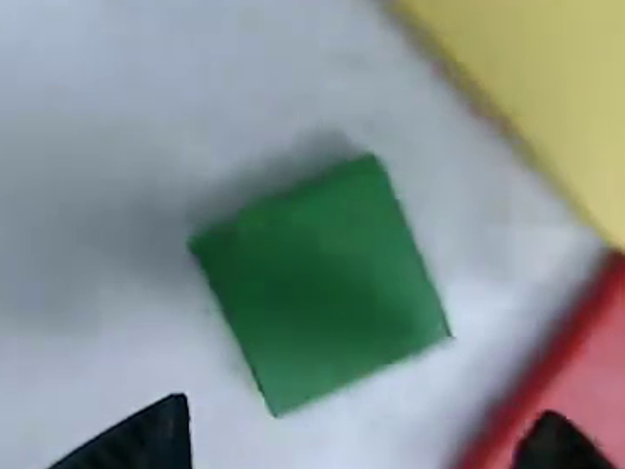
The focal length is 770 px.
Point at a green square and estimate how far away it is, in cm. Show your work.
Location: (321, 284)
Edge pixels: (278, 189), (365, 375)
Apparent span = √((365 - 278)² + (375 - 189)²) = 205 px
True span ≈ 3.7 cm
Distance = focal length × true span / apparent span = 770 × 3.7 / 205 = 13.9 cm
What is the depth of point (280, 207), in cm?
13.2
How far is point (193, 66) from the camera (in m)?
0.130
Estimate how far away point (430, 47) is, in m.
0.131
